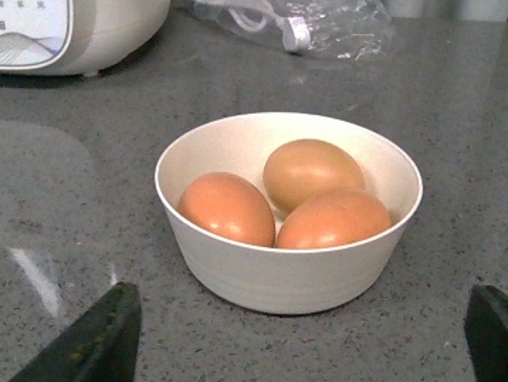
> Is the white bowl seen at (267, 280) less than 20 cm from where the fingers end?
Yep
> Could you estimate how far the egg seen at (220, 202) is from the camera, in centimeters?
About 24.1 cm
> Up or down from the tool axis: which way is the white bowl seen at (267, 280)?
Down
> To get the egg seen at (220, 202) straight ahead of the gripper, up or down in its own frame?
Down
